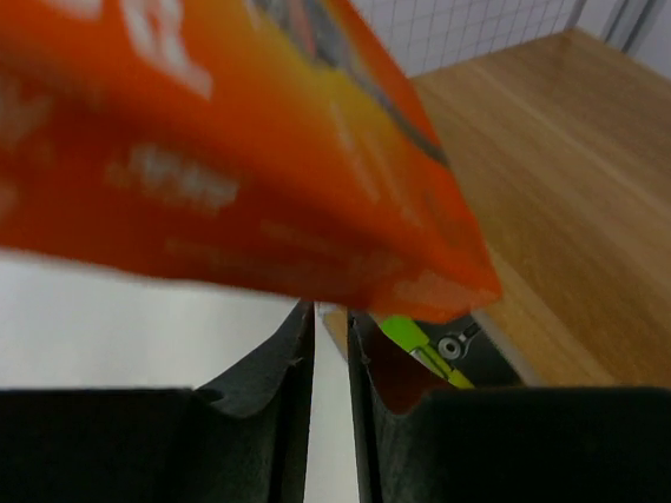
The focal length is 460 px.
1. In this image, which is closer: the surface at (195, 365) or the surface at (551, 133)?
surface at (551, 133)
2. Which is nearest the camera out of the surface at (469, 325) and the surface at (491, 321)?
surface at (491, 321)
3. Which sits closer to the camera, the surface at (560, 271) or the surface at (489, 157), in this frame?
surface at (560, 271)
4. What's the range from the camera to the surface at (514, 353)? Use meters.
0.160
5. How far apart, point to point, are the surface at (514, 353) and the surface at (491, 321)? Use meters.
0.014
6. distance from the surface at (195, 365) to the surface at (469, 325)? Use meters.
0.245
